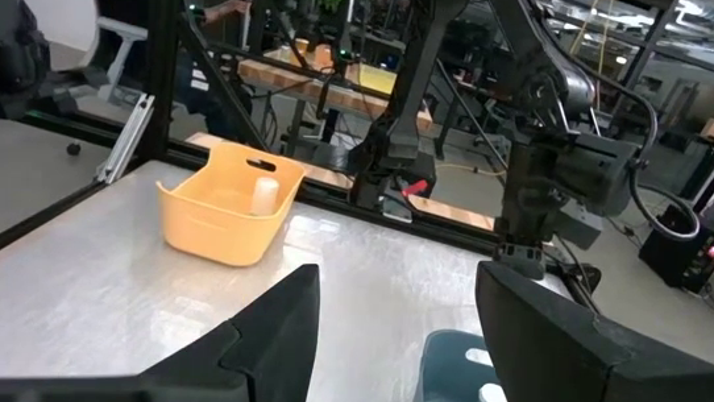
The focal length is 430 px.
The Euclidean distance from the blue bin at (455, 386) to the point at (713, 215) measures 3.7 m.
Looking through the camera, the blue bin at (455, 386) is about 0.4 m away.
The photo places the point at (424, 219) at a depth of 0.8 m.
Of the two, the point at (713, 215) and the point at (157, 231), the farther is the point at (713, 215).
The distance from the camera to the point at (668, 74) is 4.2 m.
